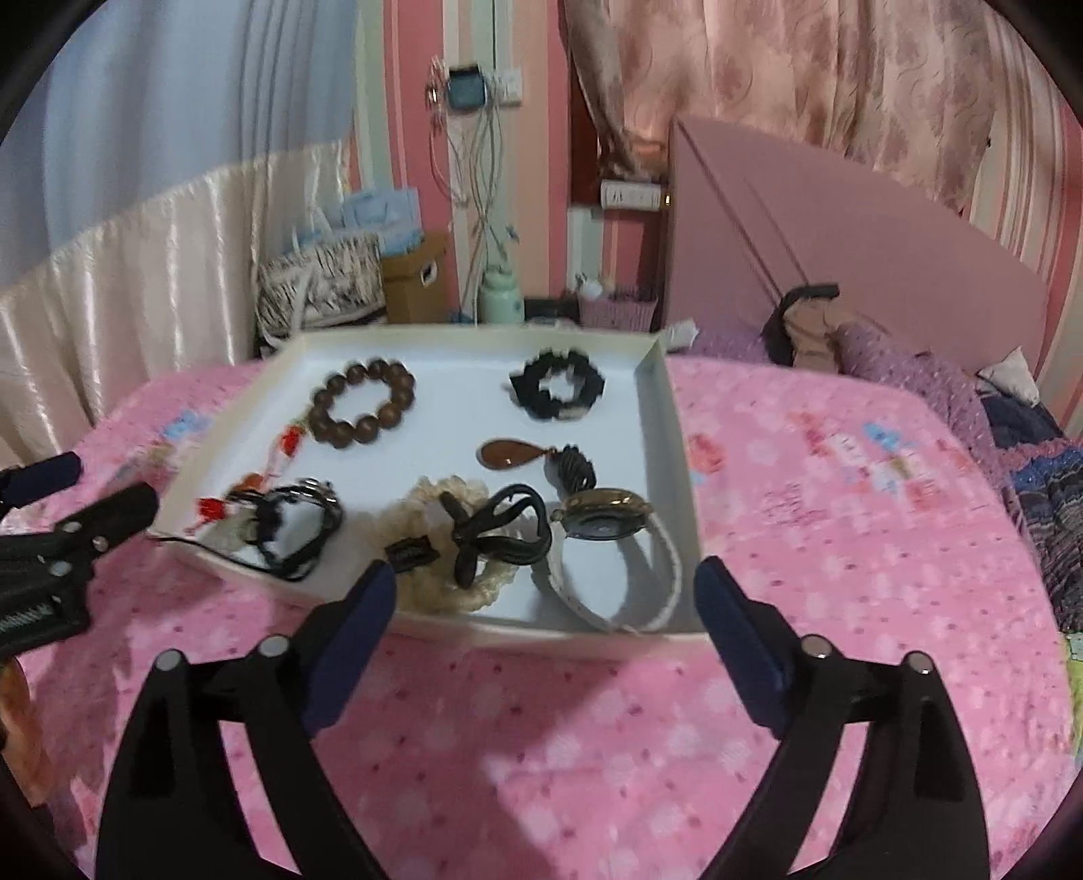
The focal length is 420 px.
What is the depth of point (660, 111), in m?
0.729
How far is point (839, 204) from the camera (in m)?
0.729
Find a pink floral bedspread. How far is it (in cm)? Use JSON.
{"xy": [840, 502], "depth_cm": 22.2}
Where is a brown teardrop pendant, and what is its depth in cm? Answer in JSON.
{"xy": [498, 453], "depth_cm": 26.0}
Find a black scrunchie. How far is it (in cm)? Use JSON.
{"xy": [532, 395], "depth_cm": 29.4}
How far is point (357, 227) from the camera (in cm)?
84.8
